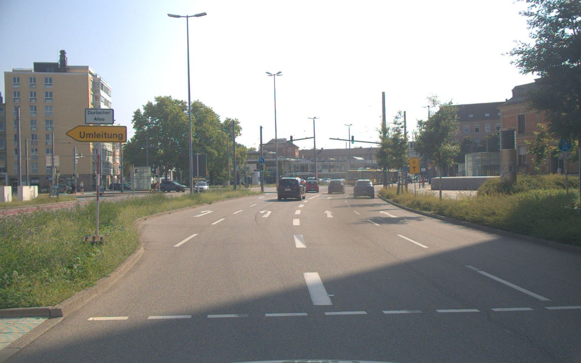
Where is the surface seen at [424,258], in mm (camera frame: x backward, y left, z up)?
(-9882, -2614, -1540)

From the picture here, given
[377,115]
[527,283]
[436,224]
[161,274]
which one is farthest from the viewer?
[377,115]

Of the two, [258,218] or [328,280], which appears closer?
[328,280]

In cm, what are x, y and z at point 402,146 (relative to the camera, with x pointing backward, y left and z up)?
(-3447, -760, 216)

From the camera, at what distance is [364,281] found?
7.61m

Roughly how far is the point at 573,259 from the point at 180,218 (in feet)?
48.0

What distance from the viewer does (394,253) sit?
1057cm

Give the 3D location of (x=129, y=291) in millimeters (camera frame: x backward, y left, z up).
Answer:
(-6862, 2330, -1510)

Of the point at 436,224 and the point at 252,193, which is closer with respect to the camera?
the point at 436,224

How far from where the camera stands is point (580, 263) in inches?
366

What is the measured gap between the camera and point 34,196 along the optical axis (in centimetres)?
3572

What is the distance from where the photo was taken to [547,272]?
833cm

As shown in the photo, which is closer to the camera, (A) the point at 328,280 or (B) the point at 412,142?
(A) the point at 328,280

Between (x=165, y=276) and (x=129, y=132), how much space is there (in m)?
3.74

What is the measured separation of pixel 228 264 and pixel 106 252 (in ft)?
7.05

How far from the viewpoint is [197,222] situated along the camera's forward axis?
18.2 metres

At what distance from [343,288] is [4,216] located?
28.6ft

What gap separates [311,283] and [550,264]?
469cm

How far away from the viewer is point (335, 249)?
36.9ft

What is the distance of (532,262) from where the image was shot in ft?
30.8

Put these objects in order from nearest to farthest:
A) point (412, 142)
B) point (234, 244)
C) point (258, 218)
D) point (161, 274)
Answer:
point (161, 274) → point (234, 244) → point (258, 218) → point (412, 142)

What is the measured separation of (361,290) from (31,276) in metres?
4.54

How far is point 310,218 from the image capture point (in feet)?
67.2
